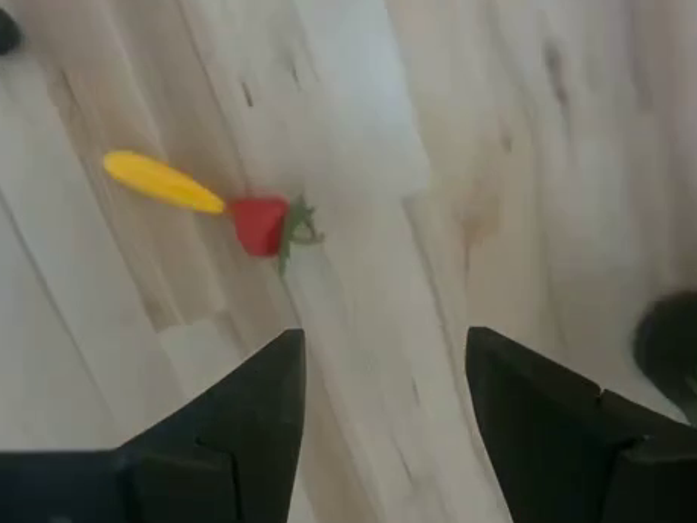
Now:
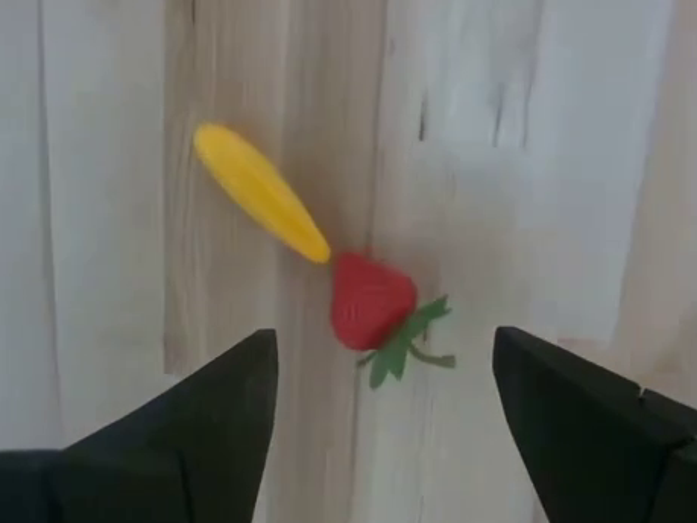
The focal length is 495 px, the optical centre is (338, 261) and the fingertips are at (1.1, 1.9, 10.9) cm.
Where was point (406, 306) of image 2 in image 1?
[280, 213]
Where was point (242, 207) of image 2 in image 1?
[155, 198]
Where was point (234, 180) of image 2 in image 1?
[141, 182]
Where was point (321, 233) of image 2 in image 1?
[213, 194]
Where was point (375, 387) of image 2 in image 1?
[282, 273]
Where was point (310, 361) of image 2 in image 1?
[244, 278]
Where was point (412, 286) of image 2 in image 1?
[281, 200]
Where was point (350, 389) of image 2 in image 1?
[278, 285]
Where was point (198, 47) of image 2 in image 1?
[82, 110]
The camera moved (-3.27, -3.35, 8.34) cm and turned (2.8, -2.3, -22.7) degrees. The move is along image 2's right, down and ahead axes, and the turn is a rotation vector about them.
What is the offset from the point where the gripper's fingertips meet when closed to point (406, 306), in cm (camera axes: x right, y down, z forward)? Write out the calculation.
Same point in image 1: (280, 213)
Lens distortion: small
Without the rotation = (280, 213) rotated by (-2.8, 2.3, 22.7) degrees = (318, 222)
Disparity in x = 318 − 406 = -88 px
Pixels from centre = 318 − 338 = -20 px
Depth = (focal length × move right − pixels from centre × move ahead) / disparity = (495 × (-3.27) − (-20) × 8.34) / (-88) = (-1618.65 − (-166.8)) / (-88) = -1451.85 / (-88) = 16.5 cm
Right of the camera = (x − centre x) × depth / focal length = (406 − 338) × 16.5 / 495 = 2.3 cm
Down from the camera = (y − centre y) × depth / focal length = (306 − 261) × 16.5 / 495 = 1.5 cm
From the fingertips = (right, down, depth) − fingertips = (2.3, 1.5, 16.5) − (1.1, 1.9, 10.9) = (1.2, -0.4, 5.6) cm
Between the fingers? no
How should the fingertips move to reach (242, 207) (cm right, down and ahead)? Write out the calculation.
Same point in image 1: (155, 198)
Lens distortion: small
Without the rotation = (155, 198) rotated by (-2.8, 2.3, 22.7) degrees = (211, 162)
Disparity in y = 162 − 207 = -45 px
Pixels from centre = 162 − 261 = -99 px
Depth = (focal length × move down − pixels from centre × move ahead) / disparity = (495 × (-3.35) − (-99) × 8.34) / (-45) = (-1658.25 − (-825.66)) / (-45) = -832.59 / (-45) = 18.5 cm
Right of the camera = (x − centre x) × depth / focal length = (242 − 338) × 18.5 / 495 = -3.6 cm
Down from the camera = (y − centre y) × depth / focal length = (207 − 261) × 18.5 / 495 = -2.0 cm
From the fingertips = (right, down, depth) − fingertips = (-3.6, -2.0, 18.5) − (1.1, 1.9, 10.9) = (-4.7, -3.9, 7.6) cm
Between the fingers? no
